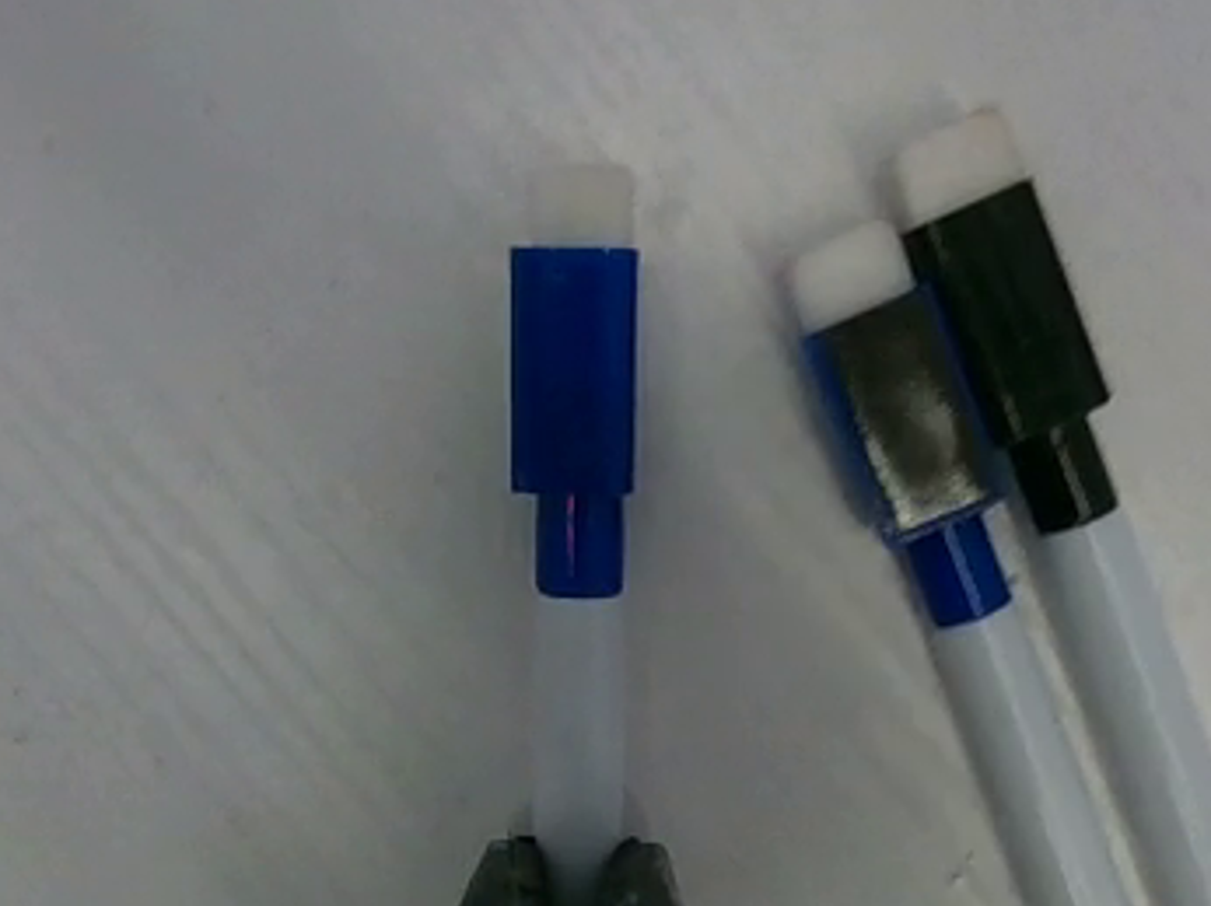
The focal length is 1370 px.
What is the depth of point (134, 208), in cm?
14.0
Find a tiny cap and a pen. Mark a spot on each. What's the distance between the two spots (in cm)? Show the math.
Tiny cap: pixel (957, 166), depth: about 13.2 cm
Pen: pixel (981, 246), depth: about 13.2 cm
Gap in the image plane: about 0.8 cm
Depth gap = 13.2 - 13.2 = 0.0 cm
Straight-line distance = sqrt(gap in the image plane^2 + depth gap^2) = sqrt(0.8^2 + 0.0^2) = 0.8 cm
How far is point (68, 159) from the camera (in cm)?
13.9
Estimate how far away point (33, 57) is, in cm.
13.7
